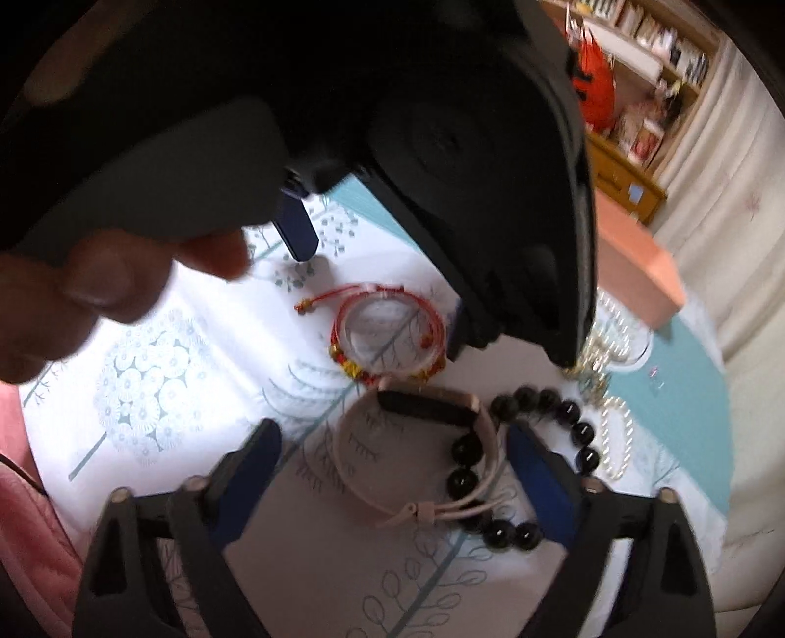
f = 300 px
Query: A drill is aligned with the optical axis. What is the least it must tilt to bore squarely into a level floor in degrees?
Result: 36
